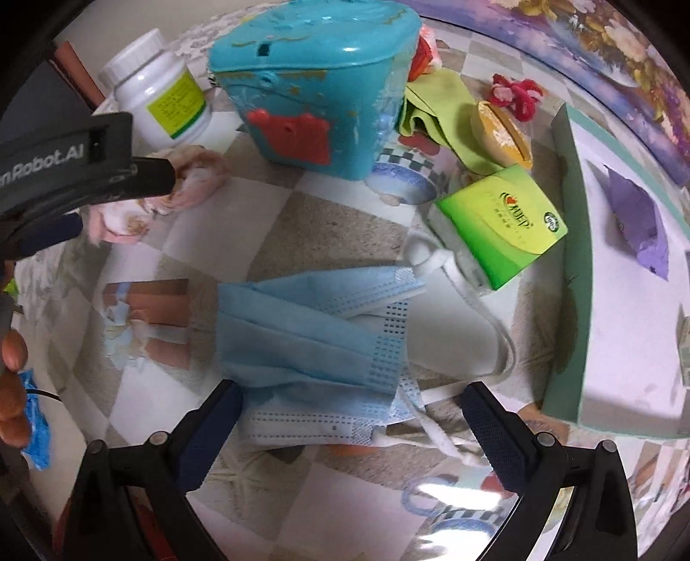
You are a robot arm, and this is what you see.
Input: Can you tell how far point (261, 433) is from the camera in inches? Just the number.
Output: 4.2
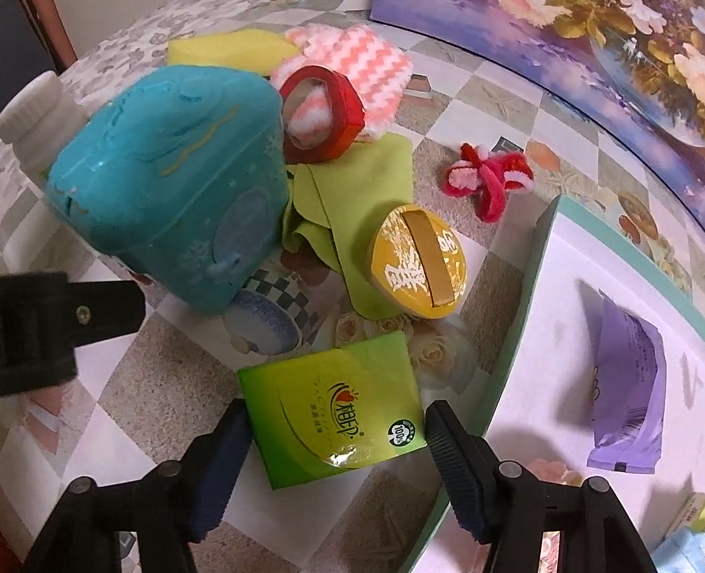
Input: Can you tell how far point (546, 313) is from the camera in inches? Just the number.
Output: 5.9
